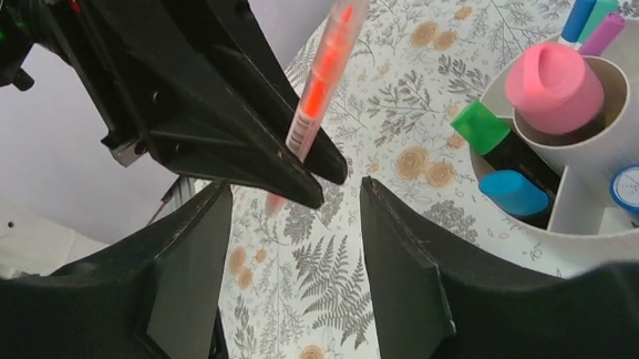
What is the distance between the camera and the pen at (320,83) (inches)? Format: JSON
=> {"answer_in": 5.3}
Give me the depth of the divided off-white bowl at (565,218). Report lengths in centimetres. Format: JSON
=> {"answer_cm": 25.4}
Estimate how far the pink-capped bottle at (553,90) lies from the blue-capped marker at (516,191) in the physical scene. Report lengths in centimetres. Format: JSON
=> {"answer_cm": 5.7}
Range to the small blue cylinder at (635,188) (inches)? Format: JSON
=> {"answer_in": 9.1}
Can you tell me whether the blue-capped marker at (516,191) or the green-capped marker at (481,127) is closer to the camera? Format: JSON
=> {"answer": "blue-capped marker"}
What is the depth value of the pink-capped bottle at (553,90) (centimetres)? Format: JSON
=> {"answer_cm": 22.3}
